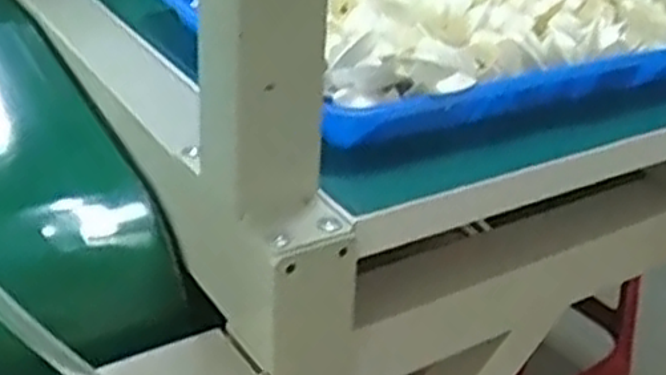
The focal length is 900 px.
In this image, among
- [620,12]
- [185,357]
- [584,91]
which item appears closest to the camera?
[185,357]

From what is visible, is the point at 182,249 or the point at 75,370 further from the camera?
the point at 182,249

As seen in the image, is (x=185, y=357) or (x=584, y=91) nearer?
(x=185, y=357)

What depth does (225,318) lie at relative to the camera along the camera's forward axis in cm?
42.5

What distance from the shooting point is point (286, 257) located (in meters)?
0.366

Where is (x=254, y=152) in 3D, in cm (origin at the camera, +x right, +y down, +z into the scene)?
(-3.2, -1.5, 37.6)

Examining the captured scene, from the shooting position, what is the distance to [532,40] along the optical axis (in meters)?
0.485

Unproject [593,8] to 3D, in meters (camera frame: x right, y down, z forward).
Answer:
(0.166, -0.114, 0.560)

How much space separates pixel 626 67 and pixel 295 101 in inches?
9.05

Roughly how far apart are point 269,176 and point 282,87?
0.041m

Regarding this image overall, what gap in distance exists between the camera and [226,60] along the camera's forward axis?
1.172ft

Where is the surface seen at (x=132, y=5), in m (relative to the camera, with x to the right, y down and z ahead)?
(-0.137, -0.125, 0.624)

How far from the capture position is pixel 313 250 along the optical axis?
37.2 cm

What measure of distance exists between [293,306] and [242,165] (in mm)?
62

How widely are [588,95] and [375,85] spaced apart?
0.431ft

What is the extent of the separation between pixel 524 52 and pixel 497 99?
31 millimetres

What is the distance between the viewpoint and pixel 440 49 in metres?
0.449

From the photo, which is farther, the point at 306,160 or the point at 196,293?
the point at 196,293

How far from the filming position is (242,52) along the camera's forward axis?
1.141 ft

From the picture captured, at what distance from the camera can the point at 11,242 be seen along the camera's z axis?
47.3 centimetres

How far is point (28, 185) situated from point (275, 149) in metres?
0.172

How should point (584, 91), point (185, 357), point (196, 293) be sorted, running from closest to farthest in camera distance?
point (185, 357)
point (196, 293)
point (584, 91)

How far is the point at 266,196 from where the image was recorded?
386mm
